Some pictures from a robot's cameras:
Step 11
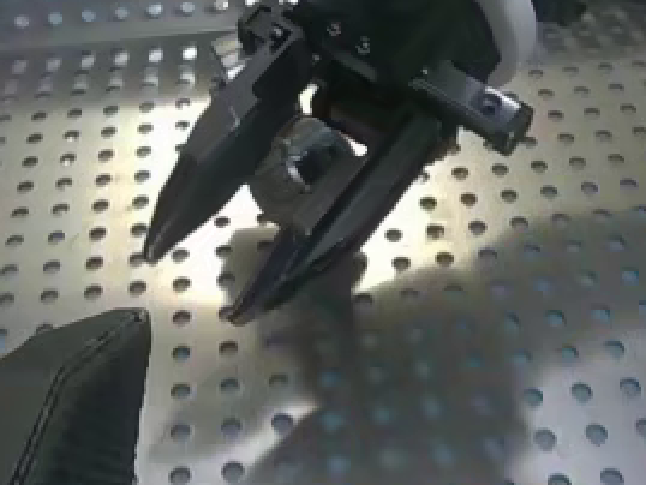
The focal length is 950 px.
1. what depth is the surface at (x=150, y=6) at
Estimated at 415 mm.
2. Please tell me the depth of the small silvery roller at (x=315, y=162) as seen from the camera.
Roughly 269 mm.
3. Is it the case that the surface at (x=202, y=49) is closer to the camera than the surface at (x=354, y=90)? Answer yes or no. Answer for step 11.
No
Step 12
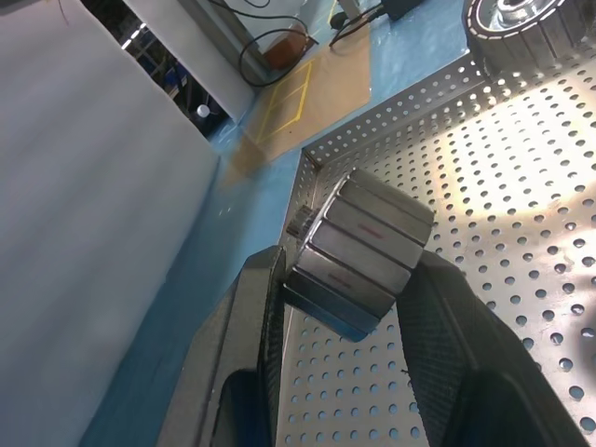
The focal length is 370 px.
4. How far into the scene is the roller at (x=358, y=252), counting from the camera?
That's 83 mm.
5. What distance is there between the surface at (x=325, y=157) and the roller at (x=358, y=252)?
Just about 440 mm.
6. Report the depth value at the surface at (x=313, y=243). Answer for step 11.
I'd say 260 mm.
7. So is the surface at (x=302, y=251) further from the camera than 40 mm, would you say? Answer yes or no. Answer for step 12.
Yes
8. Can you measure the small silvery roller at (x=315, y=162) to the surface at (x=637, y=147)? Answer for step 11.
Approximately 148 mm.
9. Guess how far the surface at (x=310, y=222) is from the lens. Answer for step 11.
The surface at (x=310, y=222) sits about 261 mm away.
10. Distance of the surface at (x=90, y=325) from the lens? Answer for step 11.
93 mm, roughly.
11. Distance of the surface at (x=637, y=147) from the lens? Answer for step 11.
354 mm, roughly.
